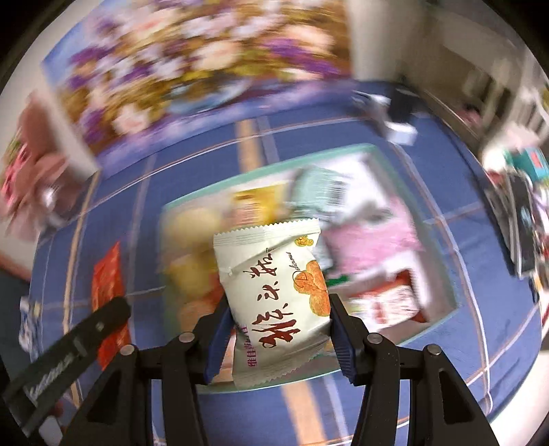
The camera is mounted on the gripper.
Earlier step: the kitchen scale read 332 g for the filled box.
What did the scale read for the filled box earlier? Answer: 332 g
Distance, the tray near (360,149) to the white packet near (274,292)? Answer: They're about 23.6 centimeters apart.
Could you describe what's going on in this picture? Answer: A black gripper is holding a white snack packet with dark red writing above an open box full of assorted packets. The box sits on a blue patterned cloth, with flowery fabric and other blurry items around the edges.
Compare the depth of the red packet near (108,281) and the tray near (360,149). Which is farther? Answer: The tray.
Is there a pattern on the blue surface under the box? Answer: Yes, the blue surface has a pale pattern on it.
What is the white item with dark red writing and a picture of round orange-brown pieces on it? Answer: A snack packet
